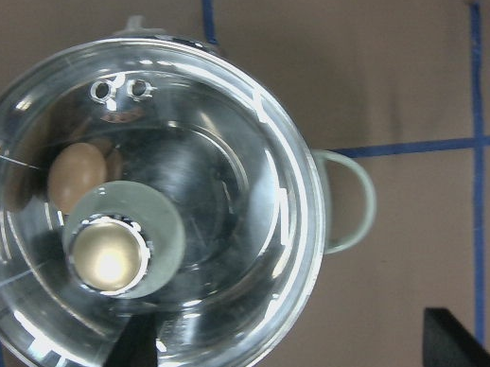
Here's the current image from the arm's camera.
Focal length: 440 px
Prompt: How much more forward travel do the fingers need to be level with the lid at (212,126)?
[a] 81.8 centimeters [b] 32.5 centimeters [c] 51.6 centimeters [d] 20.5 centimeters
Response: d

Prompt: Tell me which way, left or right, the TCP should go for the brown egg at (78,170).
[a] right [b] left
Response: b

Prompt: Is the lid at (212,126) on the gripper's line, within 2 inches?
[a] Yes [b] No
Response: b

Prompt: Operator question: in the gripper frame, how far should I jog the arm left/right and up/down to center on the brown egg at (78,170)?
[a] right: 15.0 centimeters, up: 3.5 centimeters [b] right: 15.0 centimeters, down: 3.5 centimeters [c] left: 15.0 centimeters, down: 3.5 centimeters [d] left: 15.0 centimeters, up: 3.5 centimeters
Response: d

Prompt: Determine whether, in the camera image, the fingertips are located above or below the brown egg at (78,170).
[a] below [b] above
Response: a

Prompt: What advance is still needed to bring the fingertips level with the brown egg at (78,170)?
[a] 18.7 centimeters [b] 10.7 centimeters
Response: a

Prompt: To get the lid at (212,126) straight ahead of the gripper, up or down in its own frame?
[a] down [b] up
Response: b

